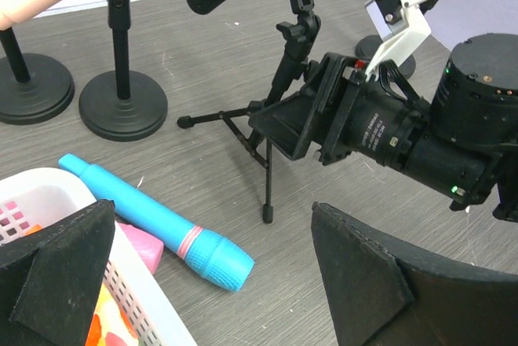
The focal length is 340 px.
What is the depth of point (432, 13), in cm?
69.0
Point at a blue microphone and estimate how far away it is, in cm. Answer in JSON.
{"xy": [152, 219], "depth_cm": 33.8}
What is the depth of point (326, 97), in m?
0.283
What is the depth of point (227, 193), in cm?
40.7
